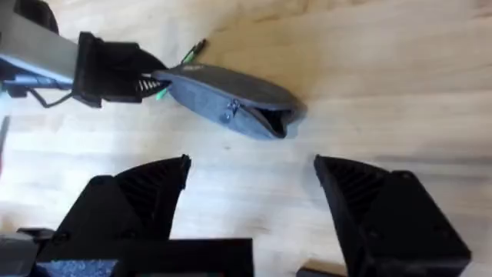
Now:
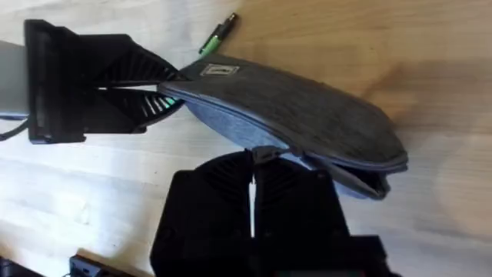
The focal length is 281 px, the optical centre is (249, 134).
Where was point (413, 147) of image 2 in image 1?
[308, 109]
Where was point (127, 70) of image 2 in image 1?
[135, 60]
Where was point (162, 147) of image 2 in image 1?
[152, 127]
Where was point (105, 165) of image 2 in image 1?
[108, 145]
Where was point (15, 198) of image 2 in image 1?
[29, 182]
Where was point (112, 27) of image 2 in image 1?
hidden
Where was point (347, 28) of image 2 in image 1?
[269, 44]
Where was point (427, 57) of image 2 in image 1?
[311, 58]
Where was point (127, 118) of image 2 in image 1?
[132, 87]
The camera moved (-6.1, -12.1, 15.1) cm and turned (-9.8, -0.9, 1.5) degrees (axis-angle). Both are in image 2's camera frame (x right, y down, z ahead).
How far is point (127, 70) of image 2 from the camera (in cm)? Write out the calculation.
Match in image 1: (135, 60)
Lens distortion: small
Corrected for the turn = (135, 60) rotated by (9.8, 0.9, -1.5) degrees = (131, 10)
Parallax in y = 10 − 70 = -60 px
Pixels from centre = 10 − 134 = -124 px
Depth = (focal length × move down − pixels from centre × move ahead) / parallax = (281 × (-12.1) − (-124) × 15.1) / (-60) = (-3400.1 − (-1872.4)) / (-60) = -1527.7 / (-60) = 25.5 cm
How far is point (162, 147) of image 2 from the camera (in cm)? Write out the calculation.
Match in image 1: (152, 127)
Lens distortion: small
Corrected for the turn = (152, 127) rotated by (9.8, 0.9, -1.5) degrees = (154, 81)
Parallax in y = 81 − 147 = -66 px
Pixels from centre = 81 − 134 = -53 px
Depth = (focal length × move down − pixels from centre × move ahead) / parallax = (281 × (-12.1) − (-53) × 15.1) / (-66) = (-3400.1 − (-800.3)) / (-66) = -2599.8 / (-66) = 39.4 cm
